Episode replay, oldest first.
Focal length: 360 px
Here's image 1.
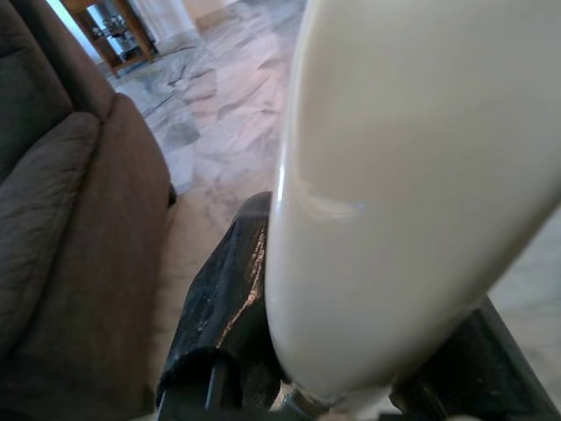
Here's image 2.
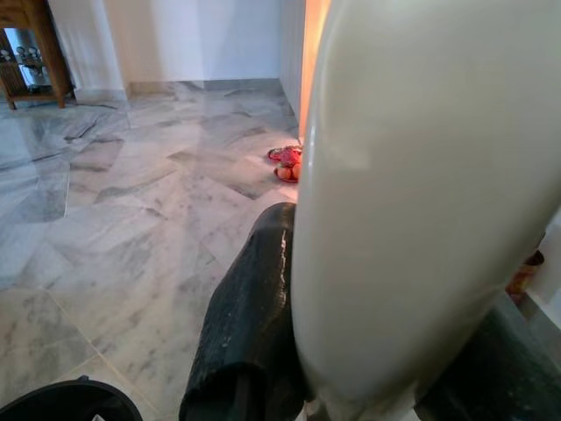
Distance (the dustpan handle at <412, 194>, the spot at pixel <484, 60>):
2.3 cm
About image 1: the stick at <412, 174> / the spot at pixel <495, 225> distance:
1.7 cm
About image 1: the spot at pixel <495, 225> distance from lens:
6.1 cm
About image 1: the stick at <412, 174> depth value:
5.9 cm
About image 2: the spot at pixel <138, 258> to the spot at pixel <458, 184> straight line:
123.6 cm
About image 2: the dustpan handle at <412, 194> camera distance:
6.2 cm
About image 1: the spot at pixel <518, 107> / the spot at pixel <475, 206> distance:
1.7 cm
